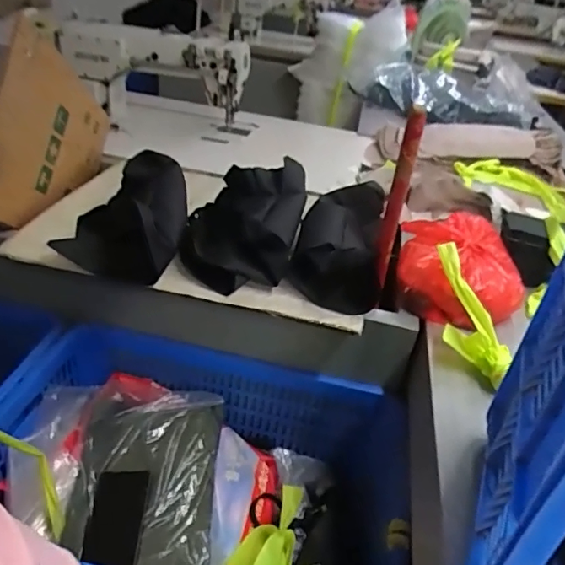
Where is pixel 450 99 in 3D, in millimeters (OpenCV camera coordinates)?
(573, -625, 1742)

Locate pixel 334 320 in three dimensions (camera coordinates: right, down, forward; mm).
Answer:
(79, 59, 781)

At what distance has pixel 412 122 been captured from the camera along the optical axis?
1.976 ft

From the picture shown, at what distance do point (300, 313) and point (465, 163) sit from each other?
29.42 inches

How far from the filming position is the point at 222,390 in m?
0.93

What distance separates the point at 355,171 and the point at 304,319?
650 millimetres

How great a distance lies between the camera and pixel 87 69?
1417mm

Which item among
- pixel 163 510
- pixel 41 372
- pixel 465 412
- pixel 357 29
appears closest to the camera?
pixel 465 412

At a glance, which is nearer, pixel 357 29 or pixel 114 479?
pixel 114 479

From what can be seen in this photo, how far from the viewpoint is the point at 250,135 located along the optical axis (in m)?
1.47

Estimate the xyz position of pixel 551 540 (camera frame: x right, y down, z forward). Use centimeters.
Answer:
(15.4, 14.7, 29.2)

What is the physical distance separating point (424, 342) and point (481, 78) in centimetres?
185.2

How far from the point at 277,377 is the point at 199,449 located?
0.597 ft

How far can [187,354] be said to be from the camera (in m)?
0.93

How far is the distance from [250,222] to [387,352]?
307 mm

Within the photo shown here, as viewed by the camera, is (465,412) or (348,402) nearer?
(465,412)

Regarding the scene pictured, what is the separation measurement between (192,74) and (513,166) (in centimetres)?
86.0

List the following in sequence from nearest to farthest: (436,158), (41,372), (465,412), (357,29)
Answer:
(465,412), (41,372), (436,158), (357,29)

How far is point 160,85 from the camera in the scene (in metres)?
1.61

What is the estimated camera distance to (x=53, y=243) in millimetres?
782

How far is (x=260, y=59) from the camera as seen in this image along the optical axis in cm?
244.8

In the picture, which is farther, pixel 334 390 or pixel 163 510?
pixel 334 390

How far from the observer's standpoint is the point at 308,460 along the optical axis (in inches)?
38.22
